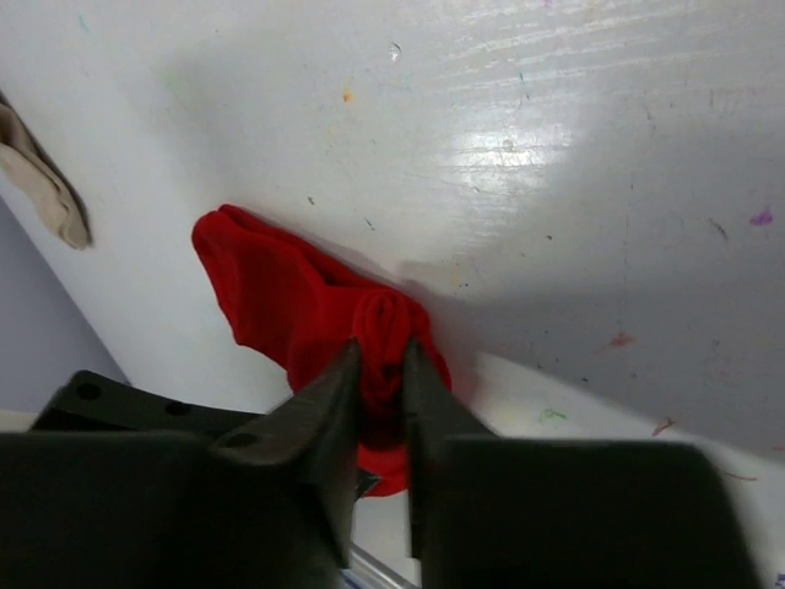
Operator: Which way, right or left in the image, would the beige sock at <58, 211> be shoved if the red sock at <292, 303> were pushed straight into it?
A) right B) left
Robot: B)
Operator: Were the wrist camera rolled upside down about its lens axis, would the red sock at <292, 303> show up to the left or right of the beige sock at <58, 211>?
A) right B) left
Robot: B)
